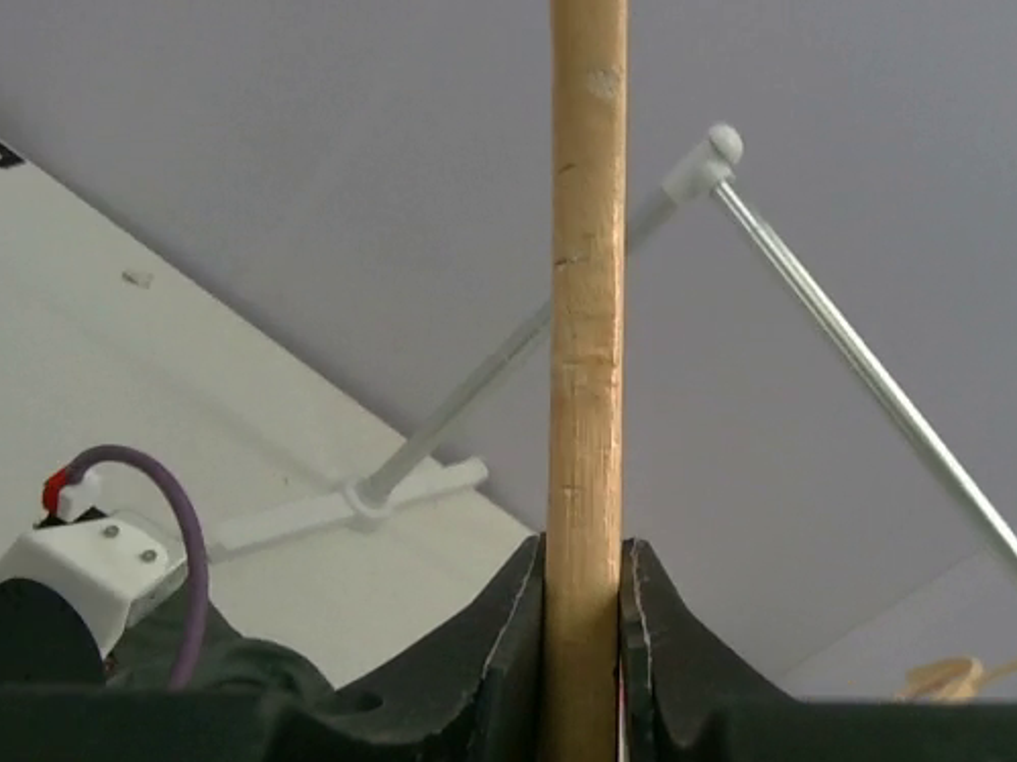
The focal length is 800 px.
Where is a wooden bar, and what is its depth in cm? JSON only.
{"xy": [575, 461], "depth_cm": 11.9}
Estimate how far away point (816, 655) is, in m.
1.07
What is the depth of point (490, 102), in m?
0.76
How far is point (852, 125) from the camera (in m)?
0.72
